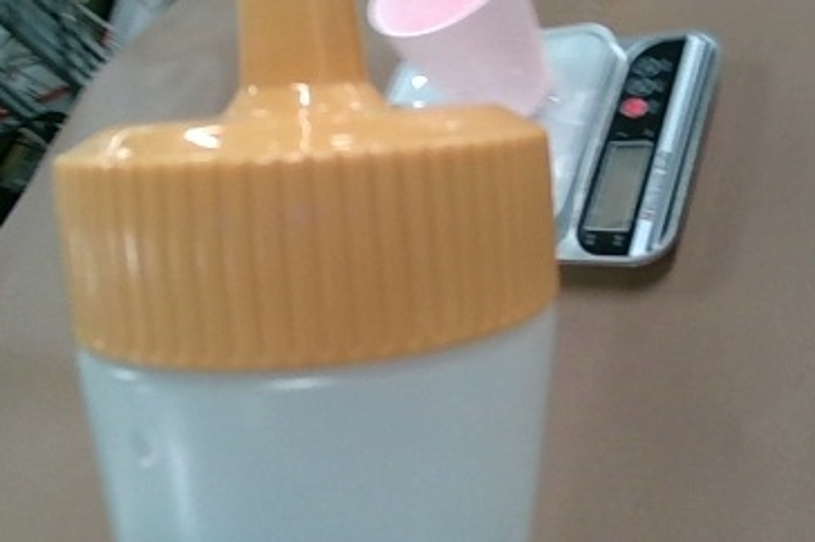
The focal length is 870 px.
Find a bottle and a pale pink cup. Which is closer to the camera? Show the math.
Bottle: at (310, 274), depth: about 8.4 cm
Pale pink cup: at (451, 5), depth: about 40.8 cm
Compare the depths: 8.4 < 40.8
Closer to the camera: bottle
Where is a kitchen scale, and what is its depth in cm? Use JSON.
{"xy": [630, 101], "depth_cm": 45.9}
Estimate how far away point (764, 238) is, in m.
0.402
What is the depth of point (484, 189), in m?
0.089
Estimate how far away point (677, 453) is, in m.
0.367
